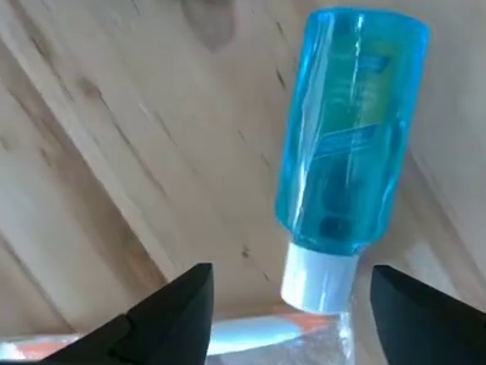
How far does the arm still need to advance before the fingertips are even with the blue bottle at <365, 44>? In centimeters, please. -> 2.6 centimeters
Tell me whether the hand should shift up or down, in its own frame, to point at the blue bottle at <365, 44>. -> Up
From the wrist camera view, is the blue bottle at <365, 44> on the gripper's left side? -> No
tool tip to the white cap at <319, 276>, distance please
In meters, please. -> 0.017 meters
